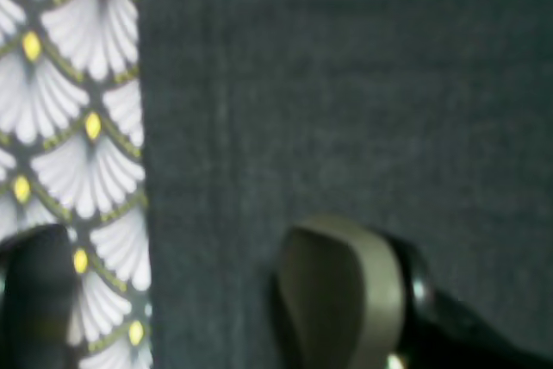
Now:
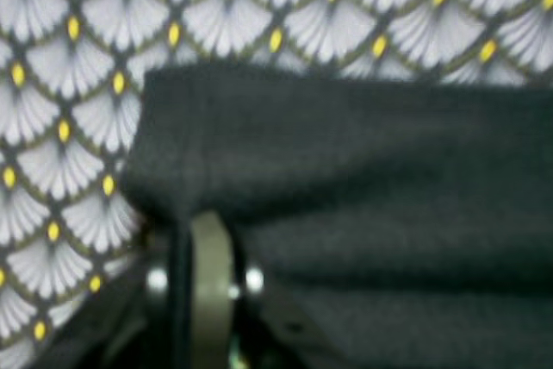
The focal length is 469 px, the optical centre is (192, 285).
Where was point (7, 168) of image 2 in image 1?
out of view
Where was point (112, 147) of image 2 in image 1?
out of view
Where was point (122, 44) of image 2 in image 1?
out of view
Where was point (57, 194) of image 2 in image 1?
out of view
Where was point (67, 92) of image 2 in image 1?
out of view
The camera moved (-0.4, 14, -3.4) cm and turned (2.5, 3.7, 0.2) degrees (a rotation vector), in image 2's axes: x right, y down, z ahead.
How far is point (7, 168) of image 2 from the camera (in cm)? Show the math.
In image 1: out of view, so can't triangulate
Depth by eye ≈ 18.4 cm
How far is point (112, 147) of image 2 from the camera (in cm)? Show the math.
In image 1: out of view, so can't triangulate
Depth by eye ≈ 18.2 cm
